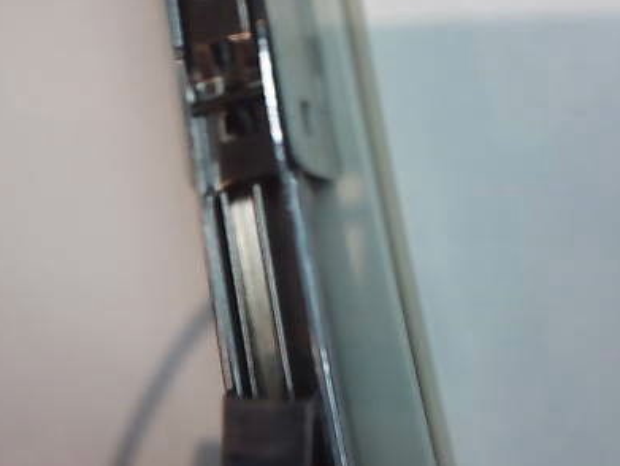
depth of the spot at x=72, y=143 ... 0.156 m
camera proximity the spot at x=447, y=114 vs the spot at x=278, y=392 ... The spot at x=278, y=392
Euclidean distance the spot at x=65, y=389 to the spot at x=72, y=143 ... 0.052 m
